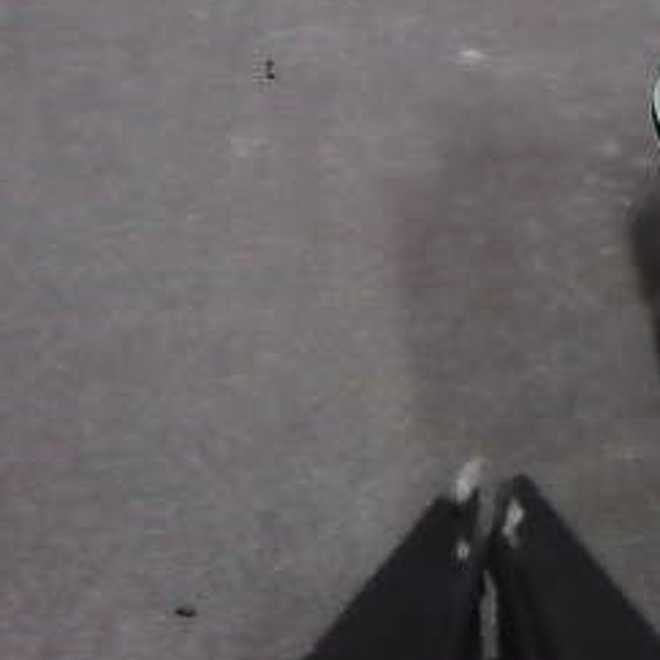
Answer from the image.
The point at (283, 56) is 0 centimeters above the tabletop.
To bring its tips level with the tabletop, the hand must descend 11 centimeters.
